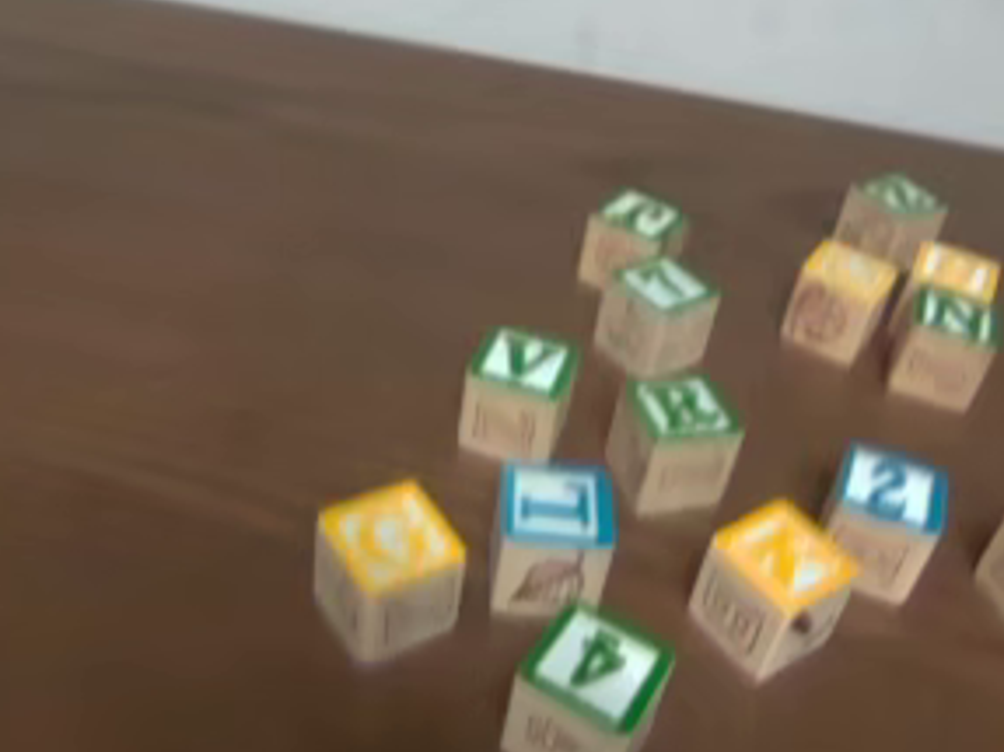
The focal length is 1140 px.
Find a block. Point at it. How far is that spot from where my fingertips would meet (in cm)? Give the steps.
Where the fingertips would meet: at (455, 742), depth ≈ 9.5 cm
Block: at (393, 550), depth ≈ 29.2 cm
Forward = object depth − fingertip depth = 29.2 − 9.5 = 19.7 cm
Right of the fingertips ≈ -1.8 cm
Down from the fingertips ≈ 2.0 cm
Total distance = √(forward² + right² + down²) = √(19.7² + (-1.8)² + 2.0²) = 19.9 cm
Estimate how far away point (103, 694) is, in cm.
28.4
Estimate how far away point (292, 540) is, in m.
0.329
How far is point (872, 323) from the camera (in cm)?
42.3
